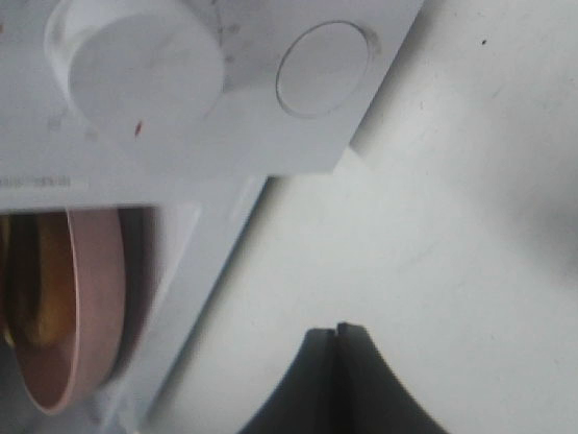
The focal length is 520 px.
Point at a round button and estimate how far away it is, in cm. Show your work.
Pixel: (322, 67)
Edge pixels: (287, 111), (357, 26)
Apparent span = √((357 - 287)² + (111 - 26)²) = 110 px
Real span ≈ 3.4 cm
Distance from the camera = focal length × real span / apparent span = 520 × 3.4 / 110 = 16.1 cm
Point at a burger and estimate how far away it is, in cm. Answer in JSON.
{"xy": [26, 282], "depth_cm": 33.6}
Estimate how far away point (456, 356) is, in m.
0.20
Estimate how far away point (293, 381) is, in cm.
9.1
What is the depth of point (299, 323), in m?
0.27
